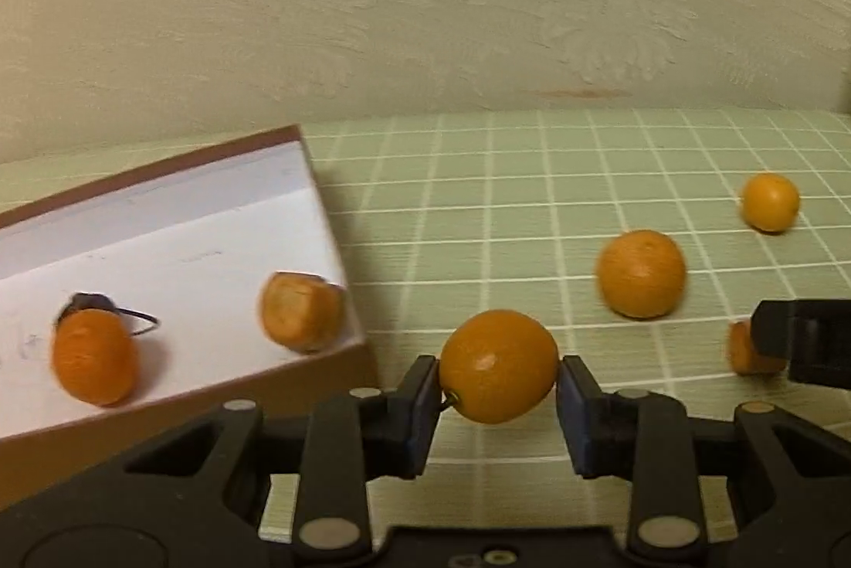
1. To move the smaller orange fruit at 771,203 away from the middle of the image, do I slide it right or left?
Right.
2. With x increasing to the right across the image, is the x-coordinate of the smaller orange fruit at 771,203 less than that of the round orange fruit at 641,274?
No.
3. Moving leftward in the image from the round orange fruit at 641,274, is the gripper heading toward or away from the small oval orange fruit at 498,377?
Toward.
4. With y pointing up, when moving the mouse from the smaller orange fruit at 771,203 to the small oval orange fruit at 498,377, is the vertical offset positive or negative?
Negative.
